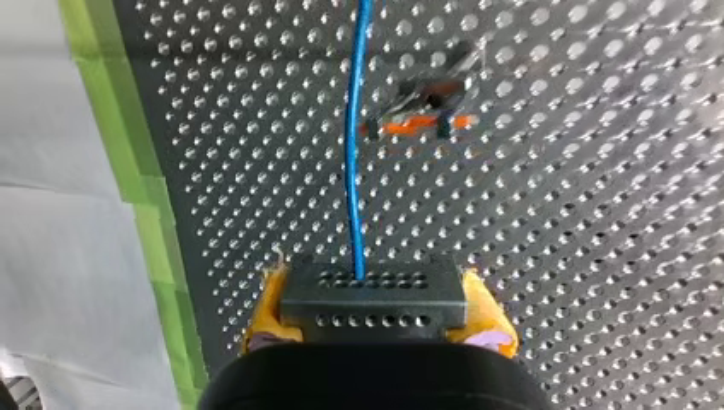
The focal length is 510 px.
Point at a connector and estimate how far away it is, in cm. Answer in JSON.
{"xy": [376, 313], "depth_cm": 11.1}
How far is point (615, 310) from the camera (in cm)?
35.6
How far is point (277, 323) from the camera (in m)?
0.113
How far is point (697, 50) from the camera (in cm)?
27.8
